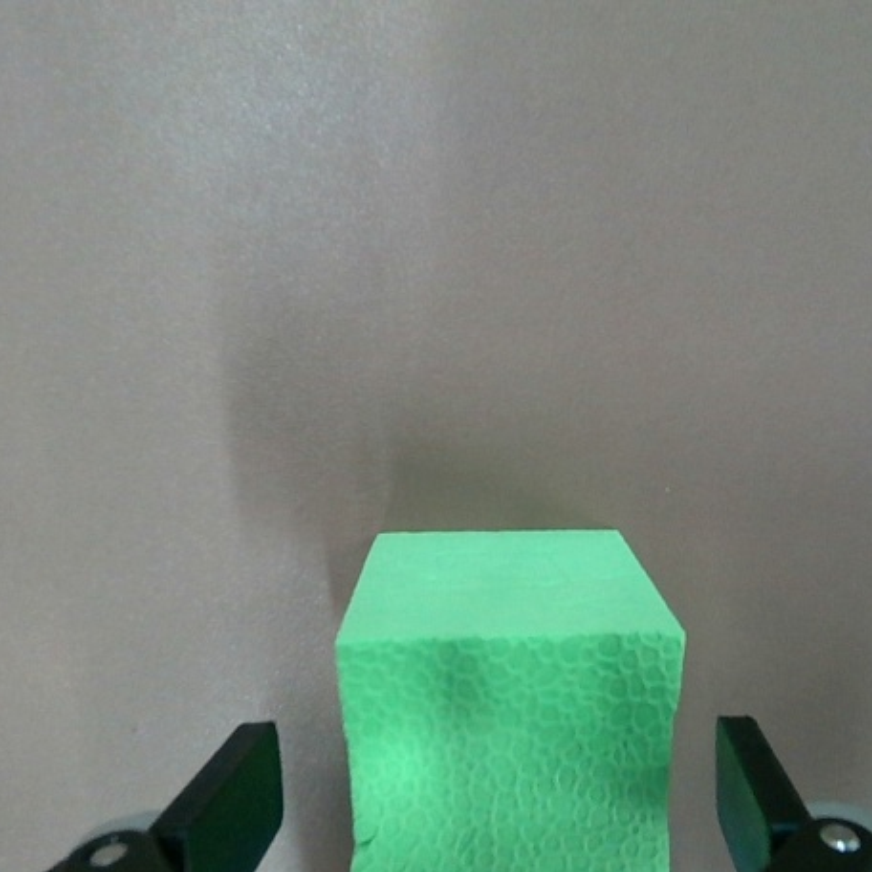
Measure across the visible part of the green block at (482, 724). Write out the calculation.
Actual span ≈ 5.5 cm
Opposite edges: (345, 724), (672, 724)
Span in pixels = 672 − 345 = 327 px
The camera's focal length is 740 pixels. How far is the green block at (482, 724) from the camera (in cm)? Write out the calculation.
Distance from the camera = focal length × actual span / span in pixels = 740 × 5.5 / 327 = 12.4 cm
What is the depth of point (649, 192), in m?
0.170
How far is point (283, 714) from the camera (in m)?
0.189
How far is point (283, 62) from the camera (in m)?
0.158
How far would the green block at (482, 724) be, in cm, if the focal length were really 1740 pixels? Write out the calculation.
Distance from the camera = focal length × actual span / span in pixels = 1740 × 5.5 / 327 = 29.3 cm
